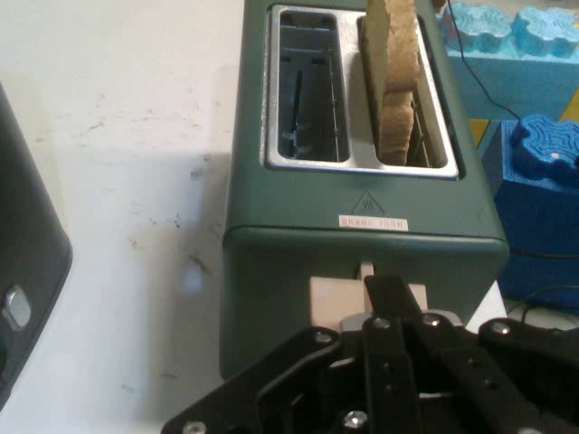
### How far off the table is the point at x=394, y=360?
22.3 cm

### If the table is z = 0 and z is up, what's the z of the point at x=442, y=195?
15.4 cm

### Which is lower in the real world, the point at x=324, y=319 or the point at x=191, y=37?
the point at x=191, y=37

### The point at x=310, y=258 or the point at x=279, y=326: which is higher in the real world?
the point at x=310, y=258

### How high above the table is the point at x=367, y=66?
15.6 cm

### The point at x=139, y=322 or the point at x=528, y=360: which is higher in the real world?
the point at x=528, y=360

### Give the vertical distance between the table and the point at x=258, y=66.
15.4 cm

